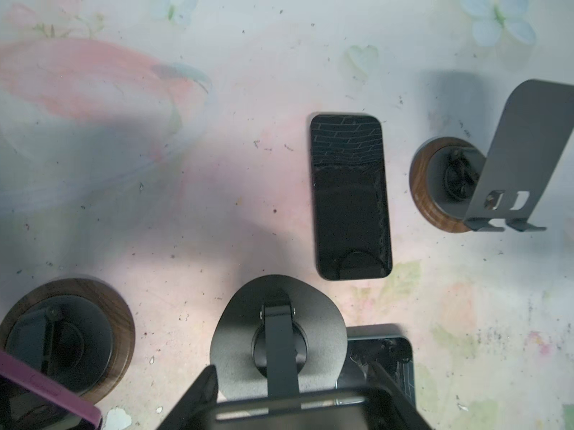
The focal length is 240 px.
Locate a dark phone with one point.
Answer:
[378, 362]

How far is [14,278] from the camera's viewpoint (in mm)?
190

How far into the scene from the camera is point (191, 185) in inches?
8.66

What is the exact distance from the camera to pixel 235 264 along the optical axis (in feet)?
0.690

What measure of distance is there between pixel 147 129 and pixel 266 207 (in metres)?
0.126

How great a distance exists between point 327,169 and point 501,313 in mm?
222

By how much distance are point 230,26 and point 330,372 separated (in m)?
0.303

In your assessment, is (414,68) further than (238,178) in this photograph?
Yes

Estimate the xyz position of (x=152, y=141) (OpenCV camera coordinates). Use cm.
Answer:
(-12.1, -6.1, 22.5)

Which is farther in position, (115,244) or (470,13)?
(470,13)

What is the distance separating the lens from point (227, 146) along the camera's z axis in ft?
0.760

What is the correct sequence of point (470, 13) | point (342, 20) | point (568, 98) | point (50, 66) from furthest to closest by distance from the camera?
point (470, 13), point (342, 20), point (50, 66), point (568, 98)

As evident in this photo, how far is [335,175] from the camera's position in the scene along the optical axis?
9.07 inches

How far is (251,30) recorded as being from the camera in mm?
260

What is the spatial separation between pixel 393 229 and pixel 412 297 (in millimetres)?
63

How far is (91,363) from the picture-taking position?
174mm

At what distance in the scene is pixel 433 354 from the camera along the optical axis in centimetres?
21.7

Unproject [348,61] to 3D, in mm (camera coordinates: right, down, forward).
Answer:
(65, -150, 268)
